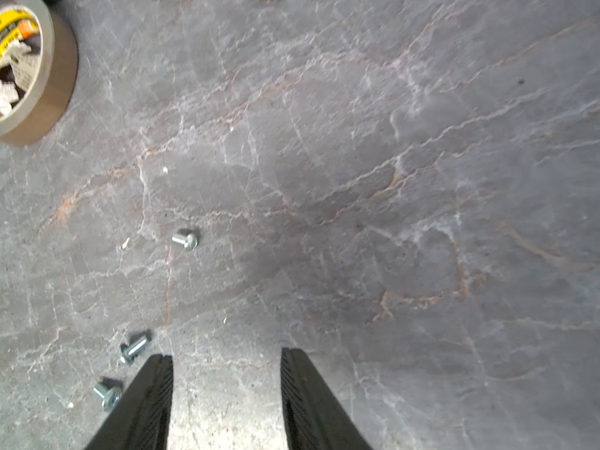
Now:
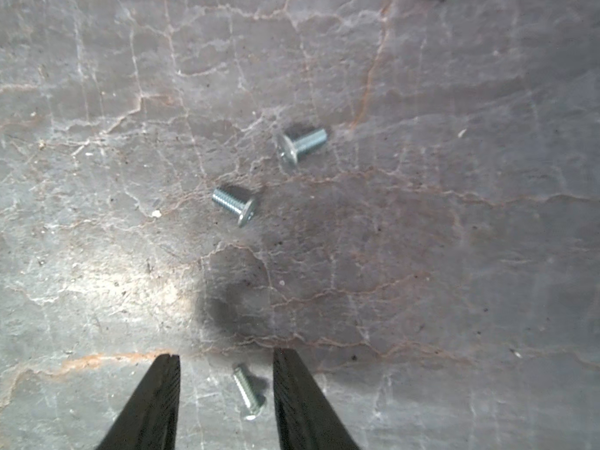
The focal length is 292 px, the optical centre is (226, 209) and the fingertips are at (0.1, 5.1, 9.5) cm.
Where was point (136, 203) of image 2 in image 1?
[59, 399]
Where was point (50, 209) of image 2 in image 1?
[16, 411]
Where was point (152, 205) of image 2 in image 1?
[68, 399]
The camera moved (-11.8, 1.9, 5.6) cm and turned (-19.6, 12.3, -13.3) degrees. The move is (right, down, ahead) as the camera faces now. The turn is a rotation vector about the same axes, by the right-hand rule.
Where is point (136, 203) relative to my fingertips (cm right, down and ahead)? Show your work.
In image 1: (59, 399)
Lens distortion: small
Corrected for the turn = (59, 399) rotated by (19.6, -12.3, 13.3) degrees = (-37, 249)
Disparity in x = -37 - 136 = -173 px
Pixels from centre = -37 - 226 = -263 px
Depth = (focal length * move right - pixels from centre * move ahead) / disparity = (292 * (-11.8) - (-263) * 5.6) / (-173) = (-3445.6 - (-1472.8)) / (-173) = -1972.8 / (-173) = 11.4 cm
Right of the camera = (x - centre x) * depth / focal length = (136 - 226) * 11.4 / 292 = -3.5 cm
Down from the camera = (y - centre y) * depth / focal length = (203 - 209) * 11.4 / 292 = -0.2 cm
From the fingertips = (right, down, depth) - fingertips = (-3.5, -0.2, 11.4) - (0.1, 5.1, 9.5) = (-3.6, -5.3, 1.9) cm
If I closed now, would that point be between the fingertips? no
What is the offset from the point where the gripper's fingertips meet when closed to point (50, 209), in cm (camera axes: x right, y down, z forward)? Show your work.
In image 1: (16, 411)
Lens distortion: small
Corrected for the turn = (16, 411) rotated by (19.6, -12.3, 13.3) degrees = (-90, 253)
Disparity in x = -90 - 50 = -140 px
Pixels from centre = -90 - 226 = -316 px
Depth = (focal length * move right - pixels from centre * move ahead) / disparity = (292 * (-11.8) - (-316) * 5.6) / (-140) = (-3445.6 - (-1769.6)) / (-140) = -1676 / (-140) = 12.0 cm
Right of the camera = (x - centre x) * depth / focal length = (50 - 226) * 12.0 / 292 = -7.2 cm
Down from the camera = (y - centre y) * depth / focal length = (209 - 209) * 12.0 / 292 = 0.0 cm
From the fingertips = (right, down, depth) - fingertips = (-7.2, 0.0, 12.0) - (0.1, 5.1, 9.5) = (-7.3, -5.1, 2.5) cm
If I closed now, would that point be between the fingertips? no
